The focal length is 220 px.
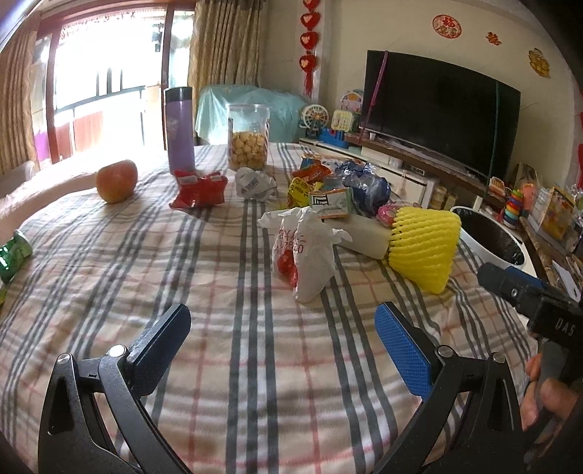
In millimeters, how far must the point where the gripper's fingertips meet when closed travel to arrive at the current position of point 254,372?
63

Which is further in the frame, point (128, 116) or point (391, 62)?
point (128, 116)

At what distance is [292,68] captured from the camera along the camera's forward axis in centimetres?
195.9

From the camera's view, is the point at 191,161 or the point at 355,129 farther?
the point at 355,129

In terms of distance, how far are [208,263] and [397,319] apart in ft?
0.631

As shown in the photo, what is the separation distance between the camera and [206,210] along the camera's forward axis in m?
0.313

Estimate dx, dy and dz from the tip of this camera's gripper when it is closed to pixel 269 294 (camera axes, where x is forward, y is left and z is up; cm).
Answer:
(7.4, 1.0, -1.5)

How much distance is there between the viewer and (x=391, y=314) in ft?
0.300

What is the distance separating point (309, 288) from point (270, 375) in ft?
0.285

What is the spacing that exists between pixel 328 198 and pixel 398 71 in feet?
5.506

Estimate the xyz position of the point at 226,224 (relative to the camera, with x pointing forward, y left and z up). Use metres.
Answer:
(0.291, 0.071, 0.021)

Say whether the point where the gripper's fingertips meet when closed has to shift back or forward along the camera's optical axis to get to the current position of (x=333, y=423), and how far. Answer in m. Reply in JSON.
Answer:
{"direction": "back", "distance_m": 0.023}

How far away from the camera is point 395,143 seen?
1.424 meters

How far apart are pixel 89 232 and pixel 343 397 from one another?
1.209 feet

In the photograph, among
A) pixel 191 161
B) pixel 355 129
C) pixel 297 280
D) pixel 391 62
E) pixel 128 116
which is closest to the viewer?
pixel 297 280

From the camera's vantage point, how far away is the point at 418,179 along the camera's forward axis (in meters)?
1.251

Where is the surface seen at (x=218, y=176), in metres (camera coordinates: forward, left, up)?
(0.300, 0.087, 0.090)

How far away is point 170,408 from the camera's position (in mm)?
107

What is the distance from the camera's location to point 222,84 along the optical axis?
1991 millimetres

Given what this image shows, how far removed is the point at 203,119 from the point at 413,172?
1.998 m

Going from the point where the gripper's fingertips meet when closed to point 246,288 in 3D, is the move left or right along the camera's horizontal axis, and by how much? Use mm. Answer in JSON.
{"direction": "left", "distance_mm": 32}

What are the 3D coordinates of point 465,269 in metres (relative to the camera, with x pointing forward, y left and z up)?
(0.236, -0.262, -0.042)

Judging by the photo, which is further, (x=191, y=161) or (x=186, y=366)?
(x=191, y=161)

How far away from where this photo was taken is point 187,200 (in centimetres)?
30.5

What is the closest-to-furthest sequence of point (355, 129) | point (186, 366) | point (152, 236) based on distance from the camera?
point (186, 366) < point (152, 236) < point (355, 129)

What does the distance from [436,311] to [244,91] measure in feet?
7.999

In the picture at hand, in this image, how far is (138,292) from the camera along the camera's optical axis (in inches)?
7.30
